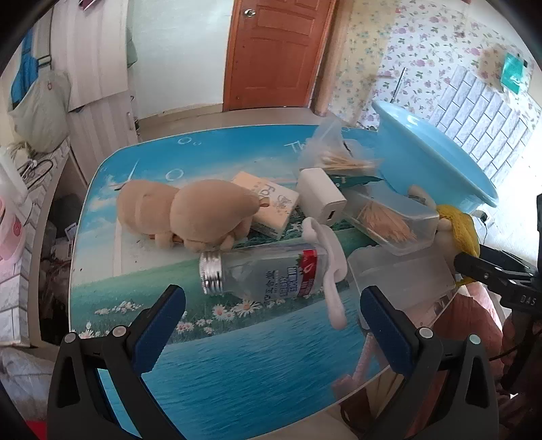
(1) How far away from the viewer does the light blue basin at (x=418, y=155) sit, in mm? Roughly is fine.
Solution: ~176 mm
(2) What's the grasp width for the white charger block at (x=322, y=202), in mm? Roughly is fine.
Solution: ~54 mm
